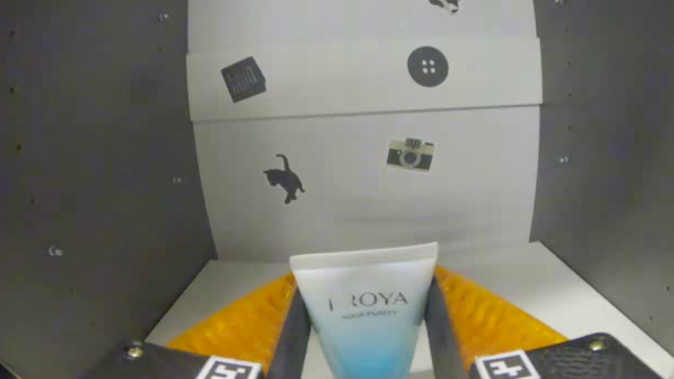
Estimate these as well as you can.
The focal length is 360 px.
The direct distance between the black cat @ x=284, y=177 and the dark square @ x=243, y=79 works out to 11.1 cm.
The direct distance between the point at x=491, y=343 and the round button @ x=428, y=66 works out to 27.9 cm.
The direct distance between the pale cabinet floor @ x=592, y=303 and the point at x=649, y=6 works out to 25.1 cm.
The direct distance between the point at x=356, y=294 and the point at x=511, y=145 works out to 26.6 cm.
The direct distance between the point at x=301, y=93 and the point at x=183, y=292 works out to 23.4 cm.
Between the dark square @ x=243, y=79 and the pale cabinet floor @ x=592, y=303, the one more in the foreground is the pale cabinet floor.
